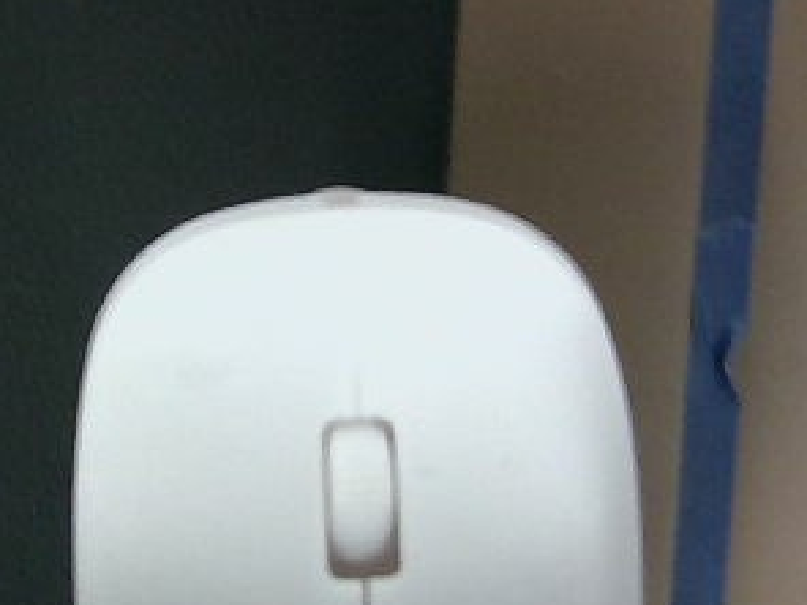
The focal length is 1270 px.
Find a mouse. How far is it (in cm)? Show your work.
Pixel: (355, 475)
Opposite edges: (74, 569), (639, 569)
Size in pixels = 639 - 74 = 565 px
Physical size: about 5.8 cm
Distance = focal length * physical size / size in pixels = 1270 * 5.8 / 565 = 13.0 cm
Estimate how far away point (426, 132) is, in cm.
20.9
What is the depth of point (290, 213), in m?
0.129
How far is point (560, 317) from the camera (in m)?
0.129
